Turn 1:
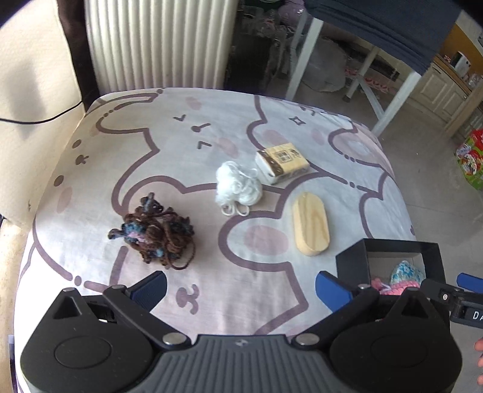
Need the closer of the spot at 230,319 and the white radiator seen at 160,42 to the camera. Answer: the spot at 230,319
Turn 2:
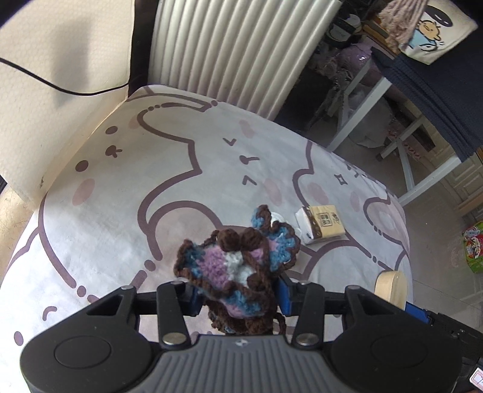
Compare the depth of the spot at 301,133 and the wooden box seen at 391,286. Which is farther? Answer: the spot at 301,133
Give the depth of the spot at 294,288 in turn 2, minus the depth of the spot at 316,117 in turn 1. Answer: -0.35 m
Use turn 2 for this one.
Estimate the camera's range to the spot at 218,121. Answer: 0.40 m
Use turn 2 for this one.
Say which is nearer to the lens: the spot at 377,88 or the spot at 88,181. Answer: the spot at 88,181
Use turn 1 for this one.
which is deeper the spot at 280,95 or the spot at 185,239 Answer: the spot at 280,95
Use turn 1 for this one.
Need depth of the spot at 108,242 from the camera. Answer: 0.27 m
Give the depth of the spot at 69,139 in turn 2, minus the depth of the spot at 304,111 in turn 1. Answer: -0.18 m
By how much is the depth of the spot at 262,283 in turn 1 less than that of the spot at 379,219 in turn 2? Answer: 0.16 m
